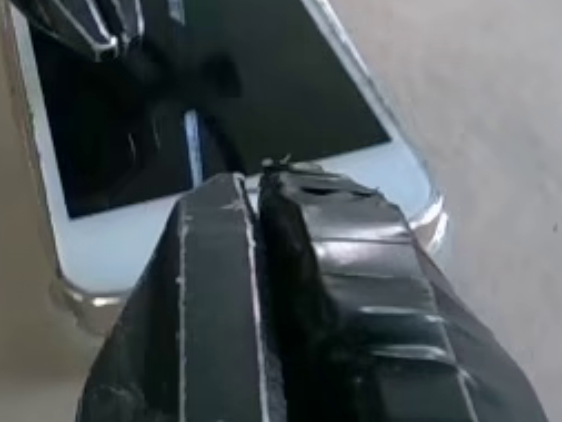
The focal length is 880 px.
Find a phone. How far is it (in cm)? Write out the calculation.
Pixel: (247, 76)
Opposite edges: (21, 122), (350, 45)
Size in the image = sqrt((350 - 21)^2 + (122 - 45)^2) = 338 px
Real size: about 6.1 cm
Depth = focal length * real size / size in the image = 880 * 6.1 / 338 = 15.9 cm
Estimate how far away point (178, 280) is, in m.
0.071
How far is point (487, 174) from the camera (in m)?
0.146
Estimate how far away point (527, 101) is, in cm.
15.7
